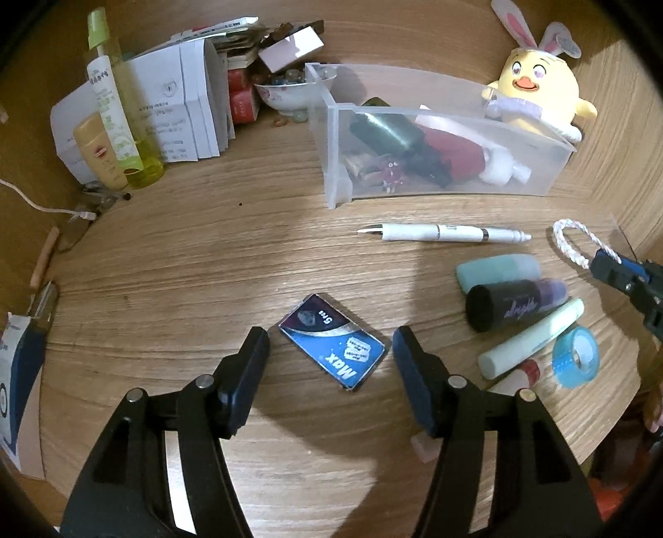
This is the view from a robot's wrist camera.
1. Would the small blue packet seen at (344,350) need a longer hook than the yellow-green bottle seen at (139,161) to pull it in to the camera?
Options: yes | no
no
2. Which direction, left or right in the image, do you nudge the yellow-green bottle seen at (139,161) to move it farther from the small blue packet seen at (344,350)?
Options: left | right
left
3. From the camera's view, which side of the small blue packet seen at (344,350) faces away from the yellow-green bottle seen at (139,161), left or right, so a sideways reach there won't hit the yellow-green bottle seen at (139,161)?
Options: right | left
right
